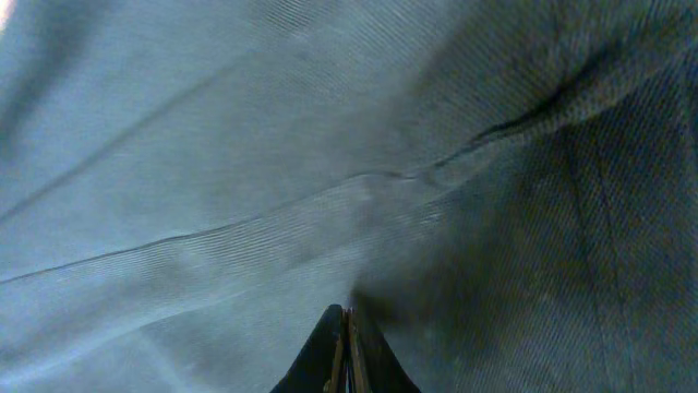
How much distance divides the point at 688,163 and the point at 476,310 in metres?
0.056

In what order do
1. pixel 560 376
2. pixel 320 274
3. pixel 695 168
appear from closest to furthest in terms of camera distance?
1. pixel 695 168
2. pixel 560 376
3. pixel 320 274

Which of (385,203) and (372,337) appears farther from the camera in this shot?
(385,203)

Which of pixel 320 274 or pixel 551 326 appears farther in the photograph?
pixel 320 274

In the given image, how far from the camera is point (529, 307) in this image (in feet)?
0.293

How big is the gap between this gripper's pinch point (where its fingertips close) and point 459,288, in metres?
0.032

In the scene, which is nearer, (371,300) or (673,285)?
(673,285)

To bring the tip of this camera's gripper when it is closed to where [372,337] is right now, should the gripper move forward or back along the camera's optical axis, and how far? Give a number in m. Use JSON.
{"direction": "back", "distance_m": 0.023}

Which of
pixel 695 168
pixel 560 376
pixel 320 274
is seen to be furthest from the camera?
pixel 320 274

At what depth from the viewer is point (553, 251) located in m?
0.084

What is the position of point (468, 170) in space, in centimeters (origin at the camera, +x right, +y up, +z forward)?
(3.0, 0.6, 8.7)

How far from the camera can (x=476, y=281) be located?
93mm

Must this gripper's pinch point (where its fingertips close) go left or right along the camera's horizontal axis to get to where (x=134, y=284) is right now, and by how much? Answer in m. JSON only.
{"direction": "left", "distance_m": 0.088}

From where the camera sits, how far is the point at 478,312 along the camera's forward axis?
9.5 cm

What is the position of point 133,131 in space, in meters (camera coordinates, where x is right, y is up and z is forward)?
(-0.077, 0.023, 0.128)

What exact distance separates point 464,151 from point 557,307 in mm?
45

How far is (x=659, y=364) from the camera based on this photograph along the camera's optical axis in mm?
80

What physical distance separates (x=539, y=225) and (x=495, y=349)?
0.037 meters

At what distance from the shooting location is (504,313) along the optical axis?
0.092 meters

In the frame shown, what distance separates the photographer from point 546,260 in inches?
3.34

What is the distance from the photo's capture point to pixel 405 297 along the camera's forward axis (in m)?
0.103

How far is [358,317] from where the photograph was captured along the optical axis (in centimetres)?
8.4

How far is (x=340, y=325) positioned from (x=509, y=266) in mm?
45

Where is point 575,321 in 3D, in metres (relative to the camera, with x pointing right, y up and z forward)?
(0.056, -0.031, 0.085)

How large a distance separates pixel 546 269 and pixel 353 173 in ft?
0.178

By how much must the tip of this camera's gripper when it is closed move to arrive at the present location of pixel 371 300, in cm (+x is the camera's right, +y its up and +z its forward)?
(0.8, 0.3, 1.3)

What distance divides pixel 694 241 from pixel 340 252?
0.268 ft
